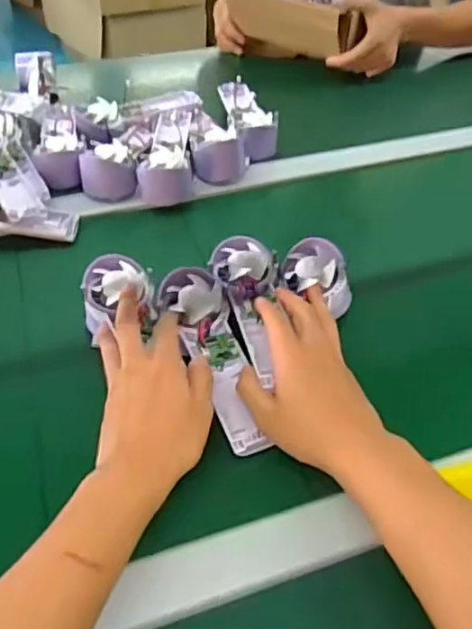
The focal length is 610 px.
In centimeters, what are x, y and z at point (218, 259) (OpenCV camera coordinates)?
(-1.7, -5.3, 58.5)

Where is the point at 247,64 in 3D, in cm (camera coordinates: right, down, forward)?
(1.9, -42.6, 101.5)

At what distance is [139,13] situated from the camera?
2.108 metres

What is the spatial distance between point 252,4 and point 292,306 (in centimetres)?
66.7

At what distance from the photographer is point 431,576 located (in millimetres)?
337

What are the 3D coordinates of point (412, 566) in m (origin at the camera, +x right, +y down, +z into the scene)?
(0.099, 0.142, 0.353)

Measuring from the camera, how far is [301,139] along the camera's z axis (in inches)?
43.05

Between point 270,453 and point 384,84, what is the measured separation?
2.617 ft

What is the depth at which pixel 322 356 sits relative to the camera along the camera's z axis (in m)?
0.471

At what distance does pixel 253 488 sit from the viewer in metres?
0.466

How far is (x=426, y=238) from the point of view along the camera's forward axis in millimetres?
1046

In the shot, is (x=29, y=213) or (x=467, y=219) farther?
(x=467, y=219)

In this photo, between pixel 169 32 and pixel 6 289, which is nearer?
pixel 6 289

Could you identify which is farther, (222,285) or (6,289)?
(6,289)

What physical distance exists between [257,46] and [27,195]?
0.555 m

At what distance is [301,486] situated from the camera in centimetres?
46.5

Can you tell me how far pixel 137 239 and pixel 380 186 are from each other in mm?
516

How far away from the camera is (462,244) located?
40.08 inches

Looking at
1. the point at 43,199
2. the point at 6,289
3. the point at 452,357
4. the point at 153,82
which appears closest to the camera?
the point at 6,289

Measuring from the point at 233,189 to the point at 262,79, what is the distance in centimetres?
38.3

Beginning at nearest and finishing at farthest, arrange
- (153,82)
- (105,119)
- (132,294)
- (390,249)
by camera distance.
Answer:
(132,294)
(105,119)
(390,249)
(153,82)

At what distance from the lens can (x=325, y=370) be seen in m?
0.459

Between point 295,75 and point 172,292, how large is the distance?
0.657 m
